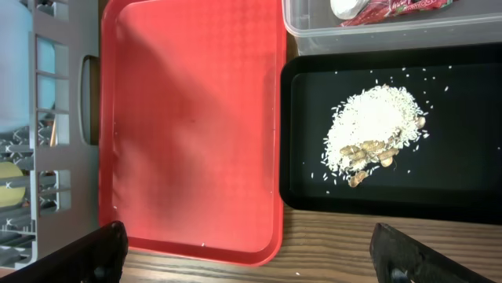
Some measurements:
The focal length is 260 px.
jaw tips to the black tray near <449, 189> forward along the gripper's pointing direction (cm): 17.7
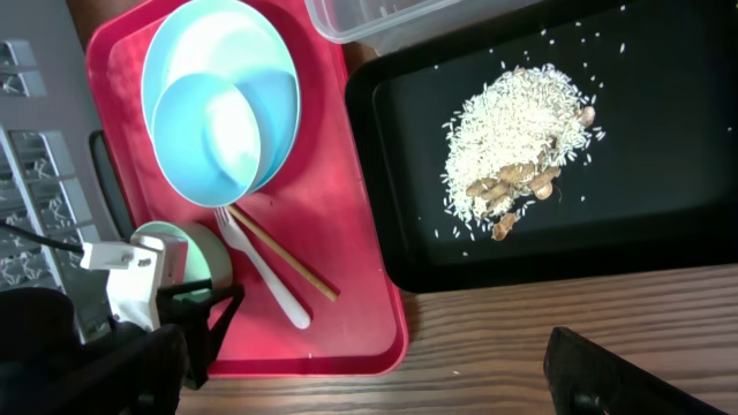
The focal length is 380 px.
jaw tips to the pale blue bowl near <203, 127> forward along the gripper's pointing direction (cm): 30.8
